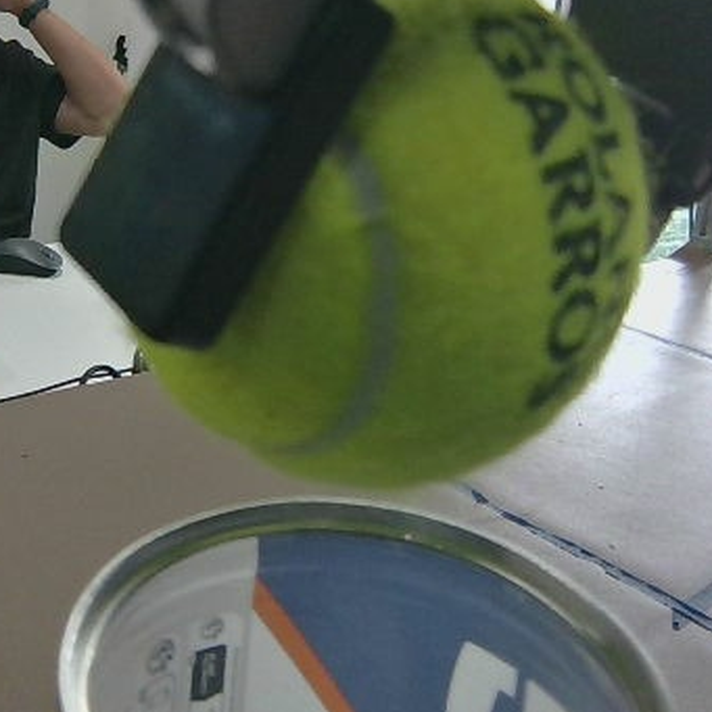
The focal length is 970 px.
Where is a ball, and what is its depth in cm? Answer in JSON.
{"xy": [441, 289], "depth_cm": 12.9}
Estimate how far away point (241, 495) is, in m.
0.58
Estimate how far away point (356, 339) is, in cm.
13.2
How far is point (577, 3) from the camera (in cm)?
19.1
